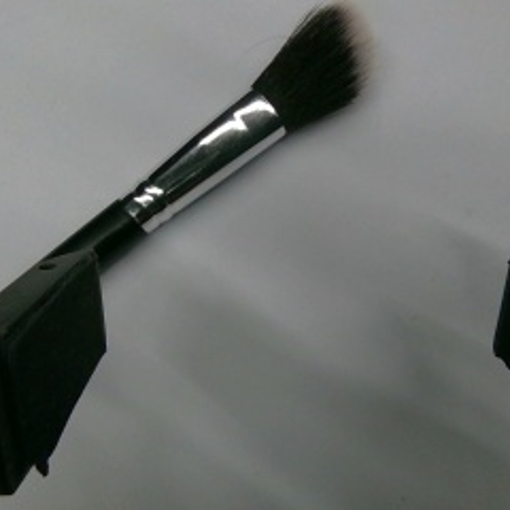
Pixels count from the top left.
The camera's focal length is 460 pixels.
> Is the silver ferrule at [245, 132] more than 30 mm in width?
no
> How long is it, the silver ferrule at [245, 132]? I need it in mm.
around 46 mm
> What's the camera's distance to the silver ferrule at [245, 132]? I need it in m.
around 0.119 m
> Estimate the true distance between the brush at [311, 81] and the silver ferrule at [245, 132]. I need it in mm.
around 21 mm
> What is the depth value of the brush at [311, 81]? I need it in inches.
around 4.7 in
